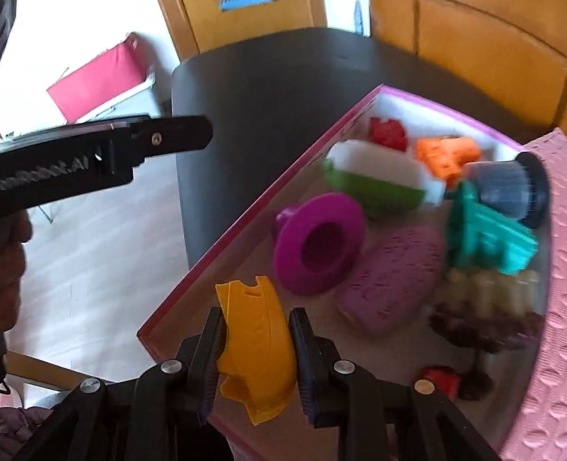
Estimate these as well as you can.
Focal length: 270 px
The purple cup at (318, 244) or point (126, 419), which one's closer?

point (126, 419)

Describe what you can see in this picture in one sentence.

A black gripper is over an open box of colourful toy-like objects, with an orange piece between its fingers and a dark rounded surface behind the box.

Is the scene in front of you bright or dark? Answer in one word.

Bright

depth of point (170, 142)
Answer in mm. Number only.

109

Is it the tray at (219, 253) or point (144, 90) that's farther from the camera?

point (144, 90)

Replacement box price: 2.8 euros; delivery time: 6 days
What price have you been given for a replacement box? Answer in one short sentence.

The replacement box costs 2.8 euros.

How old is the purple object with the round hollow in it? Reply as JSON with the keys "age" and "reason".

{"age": null, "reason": "I can't tell its age from a photo"}

Camera-to-point (184, 37) range (mm)? Number only.

1273

